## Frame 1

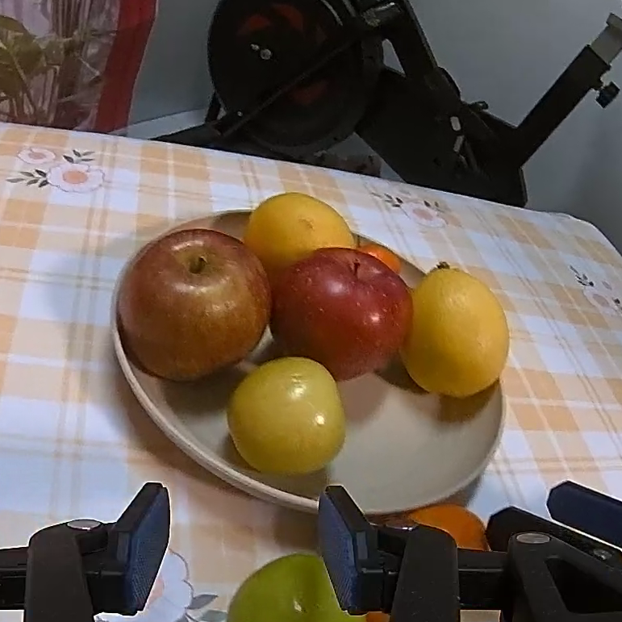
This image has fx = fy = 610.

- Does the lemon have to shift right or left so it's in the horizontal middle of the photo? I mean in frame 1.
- Left
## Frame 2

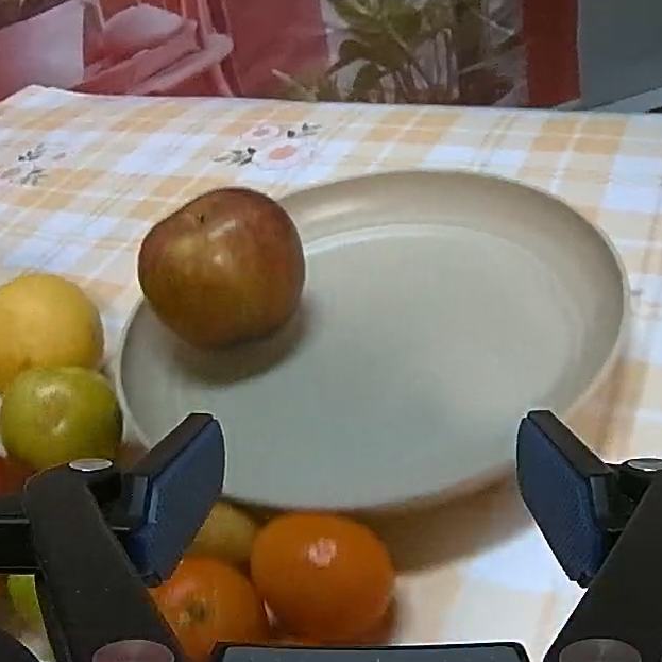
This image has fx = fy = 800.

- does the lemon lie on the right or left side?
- Left
